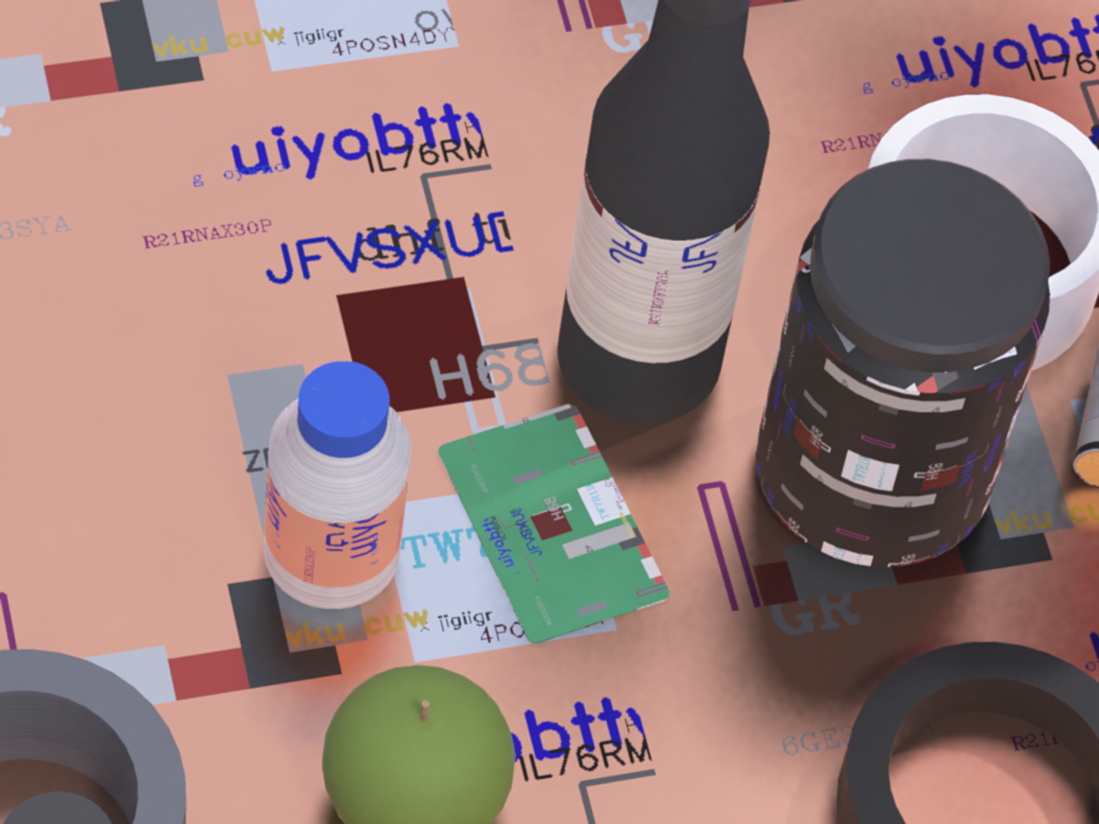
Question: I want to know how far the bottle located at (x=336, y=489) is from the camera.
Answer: 1.46 m

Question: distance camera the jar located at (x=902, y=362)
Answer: 1.44 m

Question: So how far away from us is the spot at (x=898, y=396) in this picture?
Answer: 1.45 m

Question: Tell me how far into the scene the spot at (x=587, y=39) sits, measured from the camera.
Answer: 1.66 m

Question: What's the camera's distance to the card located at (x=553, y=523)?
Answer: 1.54 m

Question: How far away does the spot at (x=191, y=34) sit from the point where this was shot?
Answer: 1.65 m

